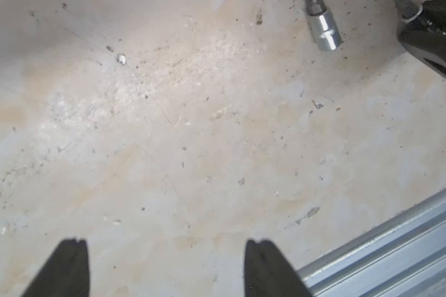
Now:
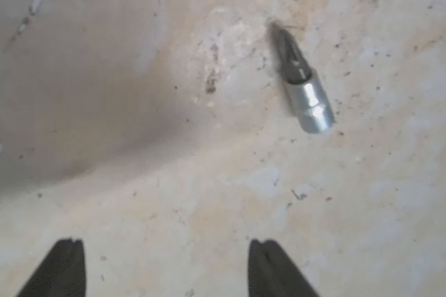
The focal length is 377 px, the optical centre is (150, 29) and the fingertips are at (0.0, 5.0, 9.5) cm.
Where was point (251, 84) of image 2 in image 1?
[285, 18]
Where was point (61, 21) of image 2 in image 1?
out of view
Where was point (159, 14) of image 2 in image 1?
out of view
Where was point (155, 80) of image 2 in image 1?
[224, 14]
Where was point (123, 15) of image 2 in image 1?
out of view
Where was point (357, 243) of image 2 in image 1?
[359, 147]
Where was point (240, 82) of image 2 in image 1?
[278, 16]
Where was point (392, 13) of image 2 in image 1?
out of view
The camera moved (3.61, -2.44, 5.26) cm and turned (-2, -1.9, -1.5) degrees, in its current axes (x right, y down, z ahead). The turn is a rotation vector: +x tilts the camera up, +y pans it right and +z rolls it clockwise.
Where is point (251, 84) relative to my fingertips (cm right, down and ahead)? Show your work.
In image 1: (285, 18)
Lens distortion: small
Corrected for the turn = (285, 18) rotated by (2, 1.9, 1.5) degrees = (300, 8)
Disparity in y = 8 − 84 = -76 px
Pixels from centre = 8 − 29 = -21 px
Depth = (focal length × move down − pixels from centre × move ahead) ÷ disparity = (377 × (-2.44) − (-21) × 5.26) ÷ (-76) = (-919.88 − (-110.46)) ÷ (-76) = -809.42 ÷ (-76) = 10.7 cm
Right of the camera = (x − centre x) × depth ÷ focal length = (251 − 150) × 10.7 ÷ 377 = 2.9 cm
Down from the camera = (y − centre y) × depth ÷ focal length = (84 − 29) × 10.7 ÷ 377 = 1.6 cm
Offset = (right, down, depth) − fingertips = (2.9, 1.6, 10.7) − (0.0, 5.0, 9.5) = (2.9, -3.4, 1.2) cm
Between the fingers? no
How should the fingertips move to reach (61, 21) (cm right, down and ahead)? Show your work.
In image 1: out of view, so can't triangulate
Depth ≈ 9.7 cm
Right of the camera = (x − centre x) × depth ÷ focal length = (61 − 150) × 9.7 ÷ 377 = -2.3 cm
Down from the camera = (y − centre y) × depth ÷ focal length = (21 − 29) × 9.7 ÷ 377 = -0.2 cm
Offset = (right, down, depth) − fingertips = (-2.3, -0.2, 9.7) − (0.0, 5.0, 9.5) = (-2.3, -5.2, 0.2) cm
Between the fingers? no
